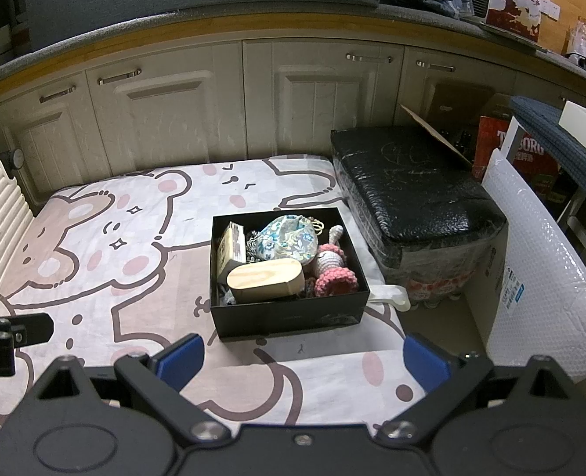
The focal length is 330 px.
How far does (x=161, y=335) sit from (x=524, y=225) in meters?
0.595

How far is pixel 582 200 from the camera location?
2.042 feet

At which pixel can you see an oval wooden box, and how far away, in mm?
(265, 280), 384 mm

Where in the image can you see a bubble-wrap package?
(546, 268)

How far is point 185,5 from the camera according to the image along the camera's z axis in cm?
47.4

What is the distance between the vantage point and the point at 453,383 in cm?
6.6

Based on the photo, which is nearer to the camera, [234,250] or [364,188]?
[234,250]

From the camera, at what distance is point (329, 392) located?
1.198 feet

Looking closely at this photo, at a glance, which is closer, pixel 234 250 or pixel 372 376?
pixel 372 376

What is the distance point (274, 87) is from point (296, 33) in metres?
0.134

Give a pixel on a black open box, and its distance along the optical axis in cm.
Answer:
[287, 316], 40.6 cm

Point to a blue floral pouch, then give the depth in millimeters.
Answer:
(289, 237), 464 millimeters

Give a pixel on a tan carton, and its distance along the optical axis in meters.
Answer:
(232, 248), 0.446 meters

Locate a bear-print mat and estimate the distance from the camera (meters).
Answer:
(124, 268), 0.510 meters

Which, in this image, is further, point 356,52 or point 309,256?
point 356,52

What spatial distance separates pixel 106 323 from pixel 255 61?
0.569m

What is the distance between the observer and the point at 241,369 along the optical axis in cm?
38.6

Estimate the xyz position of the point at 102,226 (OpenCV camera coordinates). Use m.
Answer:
(-0.394, -0.028, 0.594)

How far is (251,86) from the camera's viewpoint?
2.141 feet

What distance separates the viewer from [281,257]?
1.474 feet

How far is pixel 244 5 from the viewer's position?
496 millimetres

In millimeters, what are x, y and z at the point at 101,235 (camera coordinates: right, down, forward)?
(-382, -9, 573)

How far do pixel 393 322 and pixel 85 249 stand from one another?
0.572 m
